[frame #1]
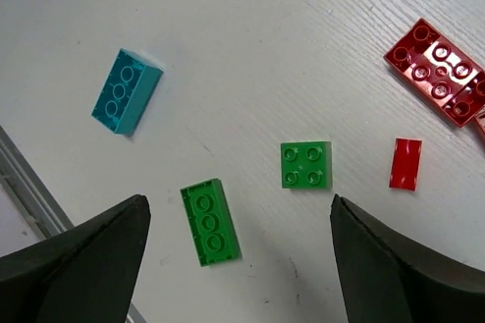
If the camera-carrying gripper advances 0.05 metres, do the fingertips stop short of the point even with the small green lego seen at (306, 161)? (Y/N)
Y.

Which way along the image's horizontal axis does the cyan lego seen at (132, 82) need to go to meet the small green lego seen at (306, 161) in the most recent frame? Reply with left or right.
Right.

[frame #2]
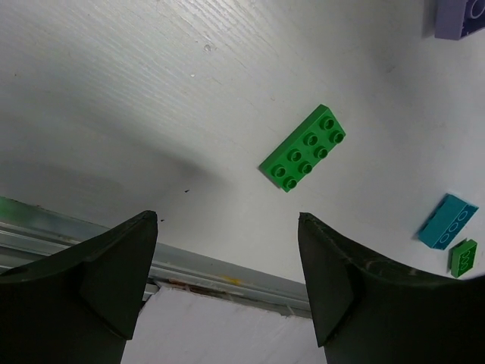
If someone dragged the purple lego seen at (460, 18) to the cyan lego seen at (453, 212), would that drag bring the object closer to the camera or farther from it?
Farther.

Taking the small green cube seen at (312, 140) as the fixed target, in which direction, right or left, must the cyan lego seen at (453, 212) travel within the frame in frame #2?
Left.

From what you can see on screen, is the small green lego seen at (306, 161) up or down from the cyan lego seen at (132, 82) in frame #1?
Down.

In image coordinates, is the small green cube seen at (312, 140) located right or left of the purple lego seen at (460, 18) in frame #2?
Left.

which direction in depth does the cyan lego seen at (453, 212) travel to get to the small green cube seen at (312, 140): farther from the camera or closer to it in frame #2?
Closer.

